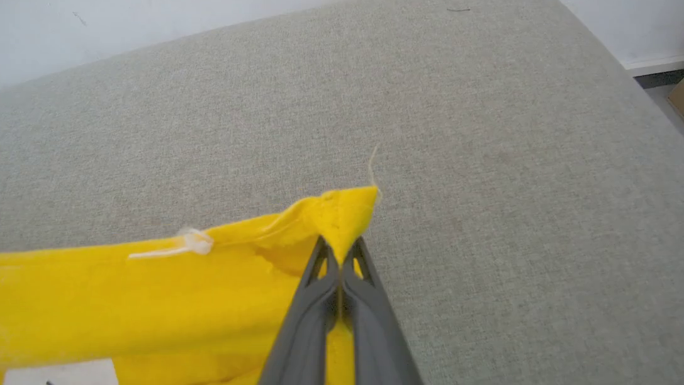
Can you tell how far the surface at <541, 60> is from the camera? 24.6 cm
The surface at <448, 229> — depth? 17.7 cm
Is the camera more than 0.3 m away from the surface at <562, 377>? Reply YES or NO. NO
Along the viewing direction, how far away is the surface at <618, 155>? 19.6 cm
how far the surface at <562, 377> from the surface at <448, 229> 8.7 cm
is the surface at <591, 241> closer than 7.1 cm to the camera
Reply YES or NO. NO
